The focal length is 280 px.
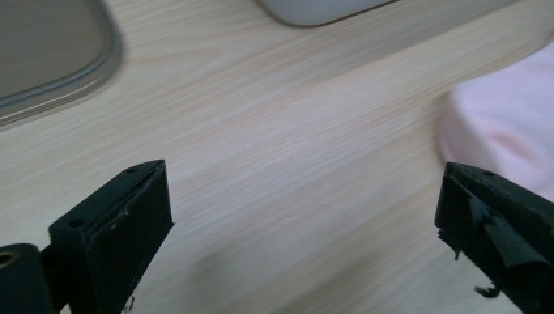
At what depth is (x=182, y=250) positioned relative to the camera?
0.117 m

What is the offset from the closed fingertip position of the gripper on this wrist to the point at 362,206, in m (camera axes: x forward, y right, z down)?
(0.016, 0.030, 0.015)

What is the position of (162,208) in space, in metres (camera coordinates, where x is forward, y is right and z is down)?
(0.084, -0.034, 0.015)

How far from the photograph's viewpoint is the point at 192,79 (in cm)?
16.5

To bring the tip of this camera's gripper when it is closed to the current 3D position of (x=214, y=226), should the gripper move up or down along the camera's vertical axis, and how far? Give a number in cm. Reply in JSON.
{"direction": "down", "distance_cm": 2.3}

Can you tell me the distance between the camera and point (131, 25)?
187 millimetres

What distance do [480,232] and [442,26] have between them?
0.182 meters

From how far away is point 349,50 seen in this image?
0.183m

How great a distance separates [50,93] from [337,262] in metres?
0.171

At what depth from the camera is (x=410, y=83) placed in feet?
0.558

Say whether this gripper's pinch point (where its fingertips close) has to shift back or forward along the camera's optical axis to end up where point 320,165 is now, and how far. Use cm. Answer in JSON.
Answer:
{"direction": "forward", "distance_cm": 2.6}

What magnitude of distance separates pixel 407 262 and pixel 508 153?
0.076m

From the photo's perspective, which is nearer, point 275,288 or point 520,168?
point 275,288

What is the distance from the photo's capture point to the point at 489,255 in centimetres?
6.9

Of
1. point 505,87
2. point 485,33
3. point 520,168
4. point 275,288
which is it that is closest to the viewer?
point 275,288

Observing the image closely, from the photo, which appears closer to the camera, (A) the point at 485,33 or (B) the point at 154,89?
(B) the point at 154,89

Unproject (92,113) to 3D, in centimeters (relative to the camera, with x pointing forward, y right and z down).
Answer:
(15.0, -9.9, -2.4)

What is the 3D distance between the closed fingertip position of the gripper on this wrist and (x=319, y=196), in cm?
2.3

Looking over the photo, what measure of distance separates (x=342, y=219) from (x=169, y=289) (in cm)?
7.7

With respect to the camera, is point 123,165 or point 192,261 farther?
point 123,165

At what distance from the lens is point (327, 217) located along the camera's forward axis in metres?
0.127

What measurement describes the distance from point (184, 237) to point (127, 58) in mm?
120

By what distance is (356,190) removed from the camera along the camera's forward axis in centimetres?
13.4

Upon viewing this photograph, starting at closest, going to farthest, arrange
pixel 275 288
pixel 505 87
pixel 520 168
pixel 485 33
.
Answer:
1. pixel 275 288
2. pixel 520 168
3. pixel 505 87
4. pixel 485 33

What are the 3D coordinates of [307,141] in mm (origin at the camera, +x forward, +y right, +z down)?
(146, 16, -8)

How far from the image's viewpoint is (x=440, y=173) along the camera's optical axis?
0.140 metres
